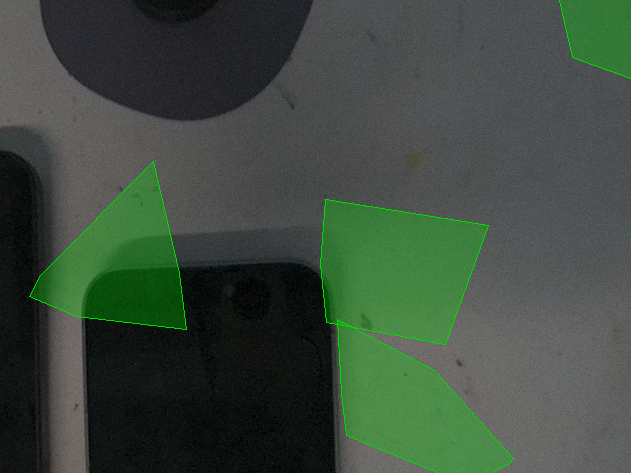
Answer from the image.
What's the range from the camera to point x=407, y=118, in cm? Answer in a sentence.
Along the camera's viewing axis, point x=407, y=118 is 20.7 cm out.
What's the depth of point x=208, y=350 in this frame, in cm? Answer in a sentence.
From where the picture was taken, point x=208, y=350 is about 18.5 cm away.
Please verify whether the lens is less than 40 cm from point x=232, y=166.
Yes.
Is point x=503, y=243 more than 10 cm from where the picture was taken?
Yes.
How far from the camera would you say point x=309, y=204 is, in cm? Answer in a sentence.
Point x=309, y=204 appears at a camera distance of 20.1 cm.
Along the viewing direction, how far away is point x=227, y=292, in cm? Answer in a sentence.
Measured from the camera, point x=227, y=292 is 18.8 cm away.
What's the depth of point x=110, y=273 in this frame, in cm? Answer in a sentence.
The distance between the lens and point x=110, y=273 is 18.3 cm.
